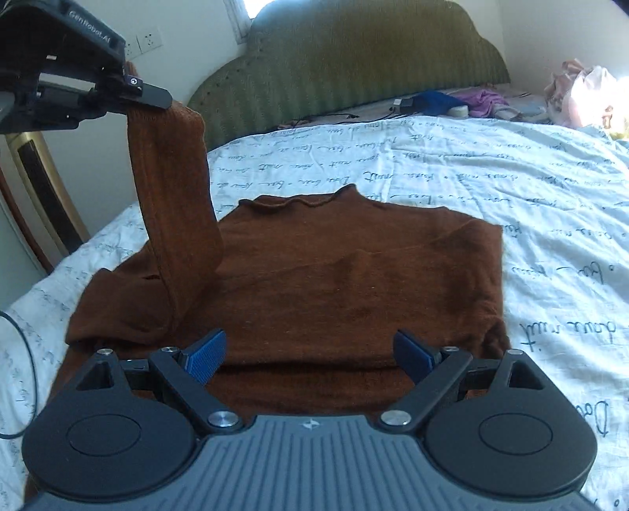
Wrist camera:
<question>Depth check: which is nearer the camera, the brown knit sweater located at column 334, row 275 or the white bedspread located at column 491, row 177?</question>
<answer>the brown knit sweater</answer>
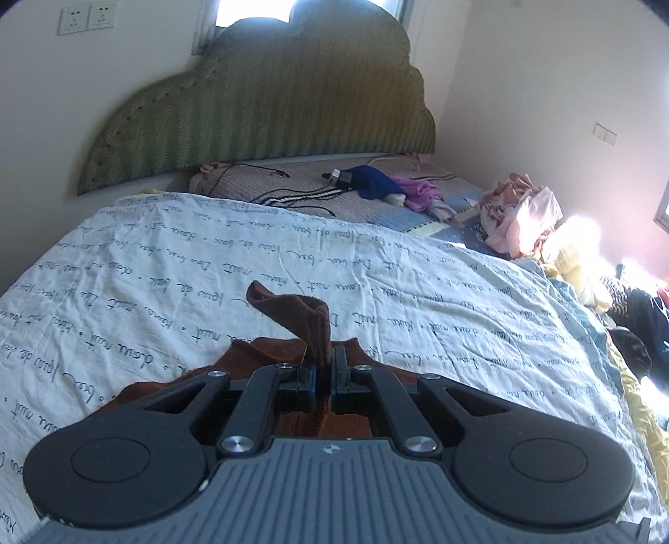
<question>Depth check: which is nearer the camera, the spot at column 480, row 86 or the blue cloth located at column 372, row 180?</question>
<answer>the blue cloth located at column 372, row 180</answer>
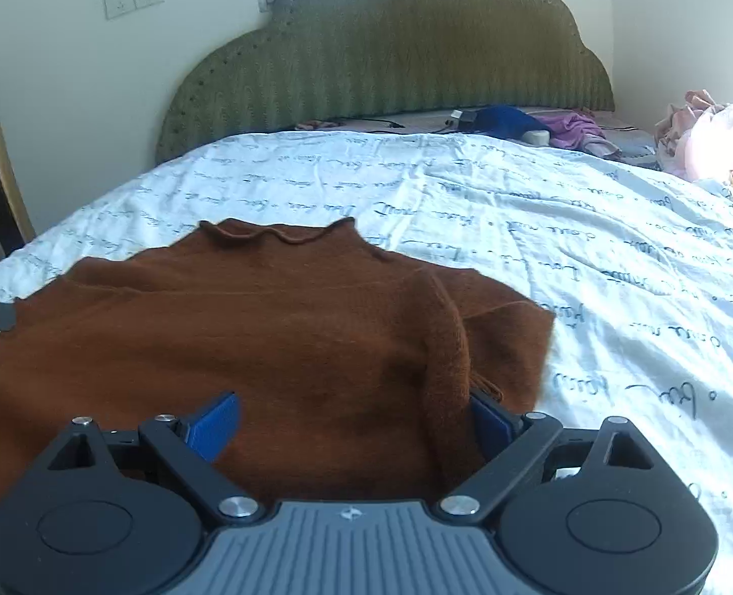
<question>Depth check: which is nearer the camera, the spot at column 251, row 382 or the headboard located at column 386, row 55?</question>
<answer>the spot at column 251, row 382</answer>
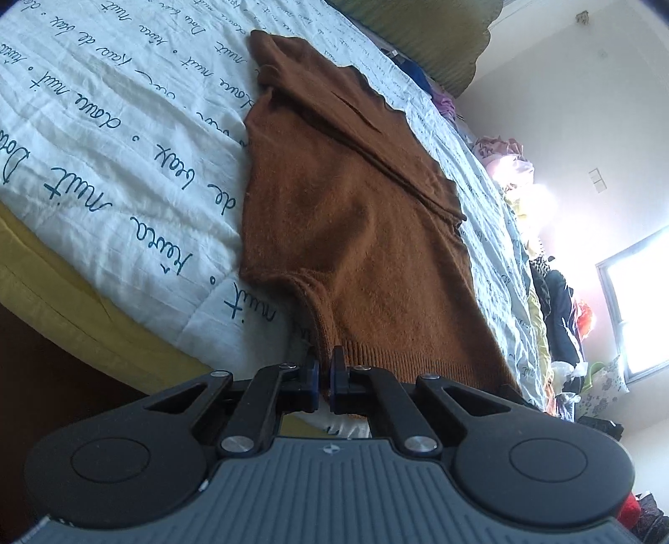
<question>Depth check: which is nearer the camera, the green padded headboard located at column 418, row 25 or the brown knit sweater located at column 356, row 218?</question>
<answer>the brown knit sweater</answer>
